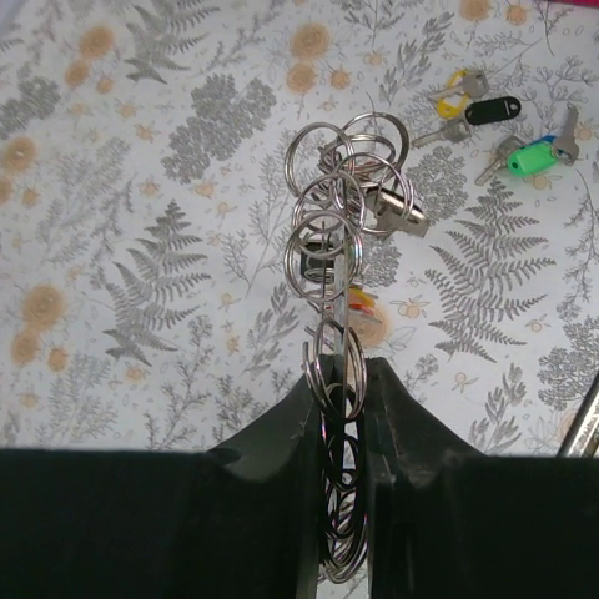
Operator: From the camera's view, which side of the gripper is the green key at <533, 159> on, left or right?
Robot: right
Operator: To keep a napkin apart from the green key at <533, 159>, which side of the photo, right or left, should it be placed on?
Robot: left
